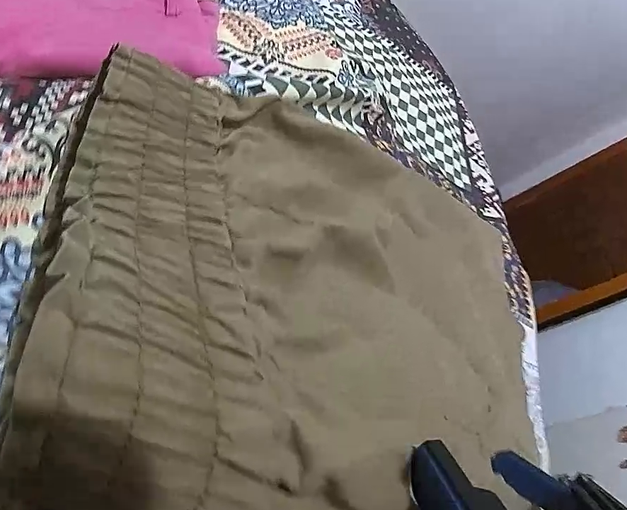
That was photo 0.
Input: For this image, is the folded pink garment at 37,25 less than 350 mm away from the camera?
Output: yes
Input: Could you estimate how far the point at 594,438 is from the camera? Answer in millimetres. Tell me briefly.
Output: 860 mm, roughly.
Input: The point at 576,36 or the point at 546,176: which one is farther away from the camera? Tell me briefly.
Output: Farther: the point at 546,176
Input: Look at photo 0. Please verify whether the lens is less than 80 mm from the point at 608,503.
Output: no
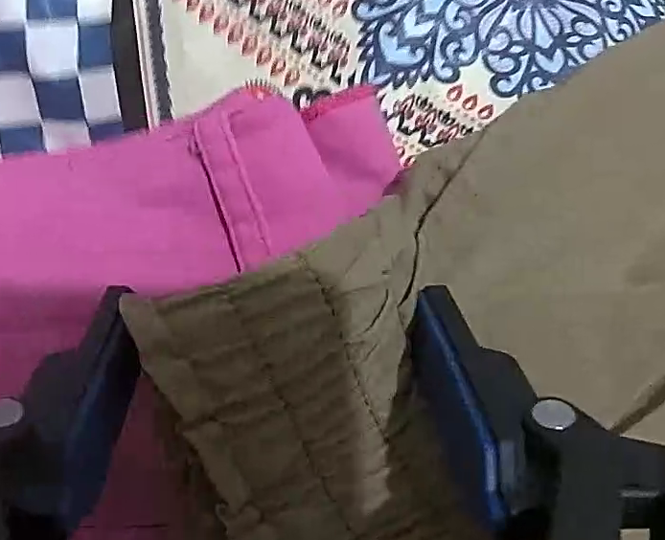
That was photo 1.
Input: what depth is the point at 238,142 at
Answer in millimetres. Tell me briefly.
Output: The point at 238,142 sits about 135 mm away.
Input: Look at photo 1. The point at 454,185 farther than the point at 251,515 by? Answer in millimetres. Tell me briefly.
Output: 33 mm more distance.
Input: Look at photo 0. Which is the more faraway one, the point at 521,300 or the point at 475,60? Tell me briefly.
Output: The point at 475,60, by depth.
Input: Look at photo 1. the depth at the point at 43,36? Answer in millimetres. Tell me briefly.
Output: That's 136 mm.
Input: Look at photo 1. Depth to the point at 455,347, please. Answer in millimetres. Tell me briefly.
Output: Depth: 98 mm.
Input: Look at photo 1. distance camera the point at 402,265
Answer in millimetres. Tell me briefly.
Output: Looks like 128 mm.
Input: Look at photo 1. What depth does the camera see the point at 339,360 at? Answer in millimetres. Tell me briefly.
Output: Roughly 113 mm.
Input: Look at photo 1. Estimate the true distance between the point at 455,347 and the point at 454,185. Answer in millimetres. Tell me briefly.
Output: It comes to 50 mm.
